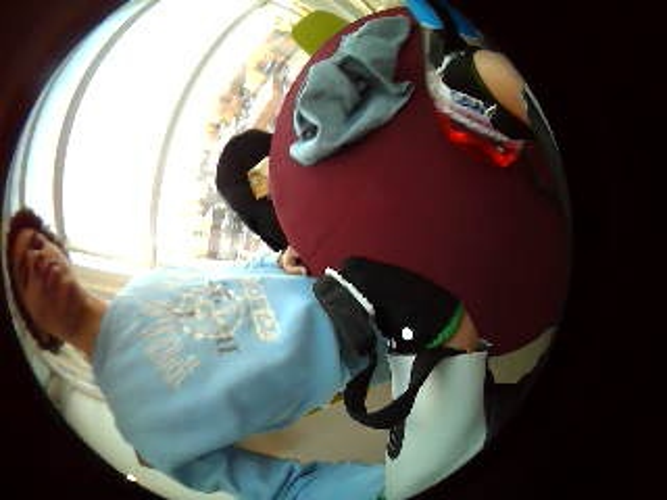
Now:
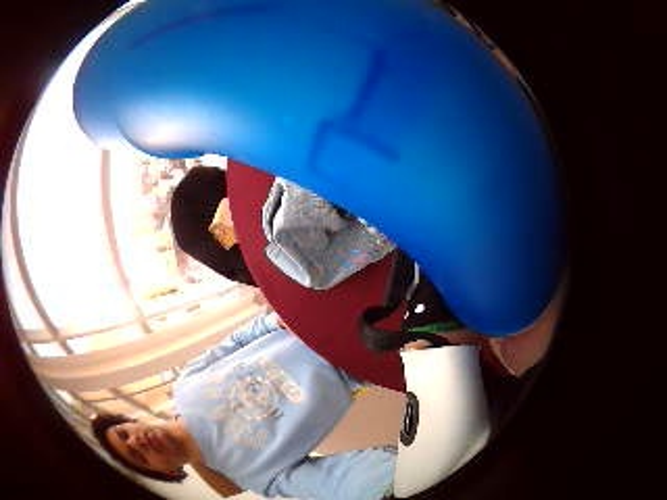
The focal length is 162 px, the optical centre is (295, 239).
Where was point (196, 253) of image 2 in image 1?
[229, 193]
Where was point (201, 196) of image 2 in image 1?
[250, 151]
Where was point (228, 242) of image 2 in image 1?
[261, 192]
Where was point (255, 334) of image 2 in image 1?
[251, 265]
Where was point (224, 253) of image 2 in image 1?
[253, 203]
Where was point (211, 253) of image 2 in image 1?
[242, 197]
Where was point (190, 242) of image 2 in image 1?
[227, 183]
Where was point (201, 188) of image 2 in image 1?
[252, 145]
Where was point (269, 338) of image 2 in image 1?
[266, 271]
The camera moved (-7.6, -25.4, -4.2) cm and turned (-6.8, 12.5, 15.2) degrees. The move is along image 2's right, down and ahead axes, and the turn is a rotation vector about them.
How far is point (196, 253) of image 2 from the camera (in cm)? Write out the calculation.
In image 1: (229, 193)
Lens distortion: too large to triangulate
Depth by eye ≈ 66.2 cm
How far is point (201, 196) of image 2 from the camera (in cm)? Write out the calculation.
In image 1: (250, 151)
Lens distortion: too large to triangulate
Depth by eye ≈ 68.4 cm
